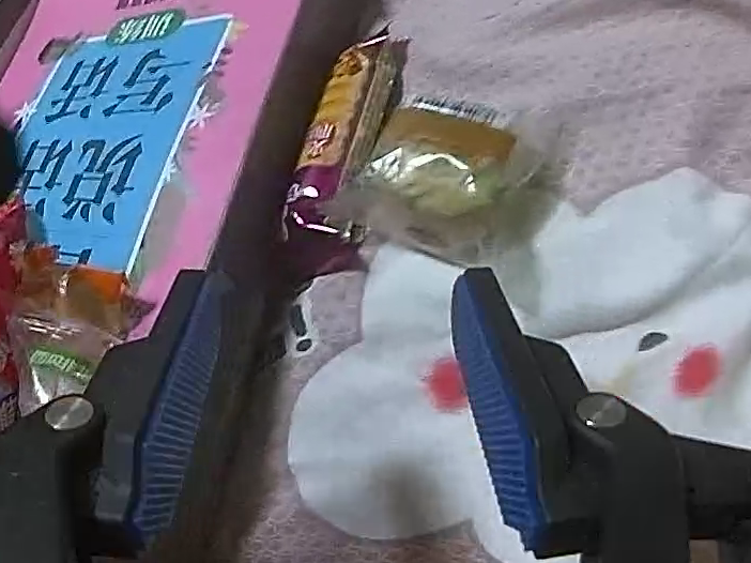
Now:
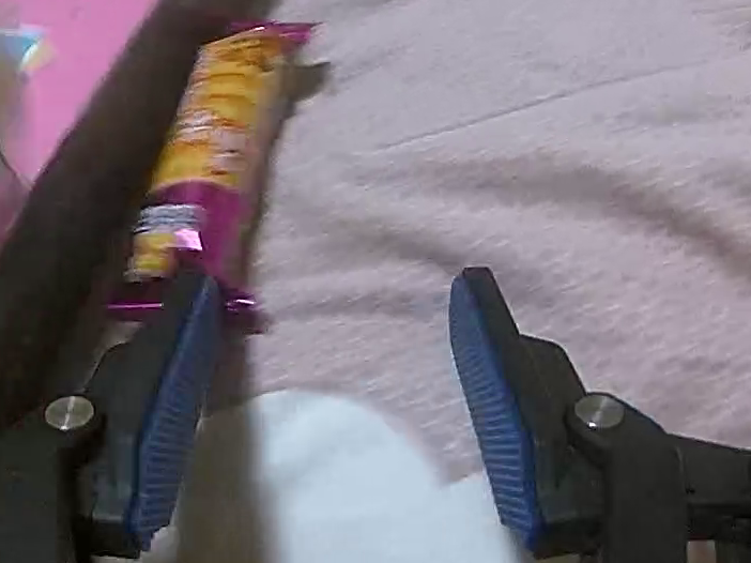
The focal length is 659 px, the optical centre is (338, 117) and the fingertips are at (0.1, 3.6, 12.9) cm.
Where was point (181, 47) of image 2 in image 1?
out of view
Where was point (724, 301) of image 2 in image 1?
[745, 48]
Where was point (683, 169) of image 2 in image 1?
out of view
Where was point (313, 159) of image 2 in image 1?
[447, 39]
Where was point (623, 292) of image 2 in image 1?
[667, 55]
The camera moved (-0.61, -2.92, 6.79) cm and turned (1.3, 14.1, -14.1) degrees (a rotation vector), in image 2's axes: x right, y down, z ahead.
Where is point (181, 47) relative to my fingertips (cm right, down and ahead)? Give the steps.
Same point in image 1: out of view, so can't triangulate
Depth ≈ 16.8 cm
Right of the camera = (x - centre x) × depth / focal length = (181 - 338) × 16.8 / 659 = -4.0 cm
Down from the camera = (y - centre y) × depth / focal length = (47 - 117) × 16.8 / 659 = -1.8 cm
From the fingertips = (right, down, depth) - fingertips = (-4.0, -1.8, 16.8) - (0.1, 3.6, 12.9) = (-4.1, -5.4, 3.9) cm
If I closed now, would that point be between the fingertips? no
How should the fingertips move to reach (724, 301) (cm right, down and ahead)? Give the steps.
Same point in image 1: (745, 48)
Lens distortion: large, but it has little effect on this depth
Corrected for the turn = (745, 48) rotated by (-1.3, -14.1, 14.1) degrees = (550, 141)
Shift in x = 550 - 724 = -174 px
Pixels from centre = 550 - 338 = 212 px
Depth = (focal length × move right - pixels from centre × move ahead) / shift = (659 × (-0.61) - 212 × 6.79) / (-174) = (-401.99 - 1439.48) / (-174) = -1841.47 / (-174) = 10.6 cm
Right of the camera ≈ 7.3 cm
Down from the camera ≈ 3.5 cm
From the fingertips = (right, down, depth) - fingertips = (7.3, 3.5, 10.6) - (0.1, 3.6, 12.9) = (7.2, -0.1, -2.3) cm
If I closed now, would that point be between the fingertips? no
